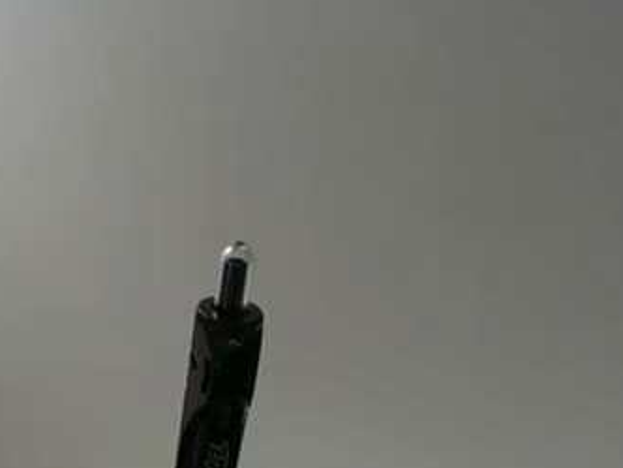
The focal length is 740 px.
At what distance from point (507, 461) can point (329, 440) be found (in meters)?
0.138

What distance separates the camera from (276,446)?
2.063 feet

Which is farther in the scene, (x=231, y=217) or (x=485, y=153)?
(x=231, y=217)

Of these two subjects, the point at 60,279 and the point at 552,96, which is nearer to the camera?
the point at 552,96

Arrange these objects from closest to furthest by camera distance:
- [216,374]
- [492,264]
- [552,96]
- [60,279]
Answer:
[216,374] → [552,96] → [492,264] → [60,279]

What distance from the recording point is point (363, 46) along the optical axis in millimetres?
458

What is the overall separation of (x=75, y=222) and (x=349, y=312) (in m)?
0.240

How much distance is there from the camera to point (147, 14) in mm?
496

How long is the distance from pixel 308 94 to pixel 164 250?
179 millimetres

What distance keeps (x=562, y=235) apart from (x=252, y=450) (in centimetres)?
32.5

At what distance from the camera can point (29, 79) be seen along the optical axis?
21.81 inches

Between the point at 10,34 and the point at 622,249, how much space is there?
440mm

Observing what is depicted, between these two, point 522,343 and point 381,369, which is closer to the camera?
point 522,343

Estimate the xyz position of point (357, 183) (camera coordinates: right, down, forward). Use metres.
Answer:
(0.028, -0.032, 0.496)

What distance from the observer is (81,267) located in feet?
2.033

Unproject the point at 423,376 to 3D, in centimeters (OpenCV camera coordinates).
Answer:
(7.9, 10.4, 54.4)

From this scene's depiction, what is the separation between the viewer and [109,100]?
0.535 meters

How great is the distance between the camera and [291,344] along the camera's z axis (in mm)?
575

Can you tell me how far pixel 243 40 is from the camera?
0.482m

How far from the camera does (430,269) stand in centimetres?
50.5

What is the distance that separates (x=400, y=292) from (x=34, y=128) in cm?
31.0

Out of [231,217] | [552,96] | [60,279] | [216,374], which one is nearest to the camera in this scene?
[216,374]

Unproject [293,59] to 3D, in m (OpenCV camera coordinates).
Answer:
(-0.013, -0.107, 0.475)
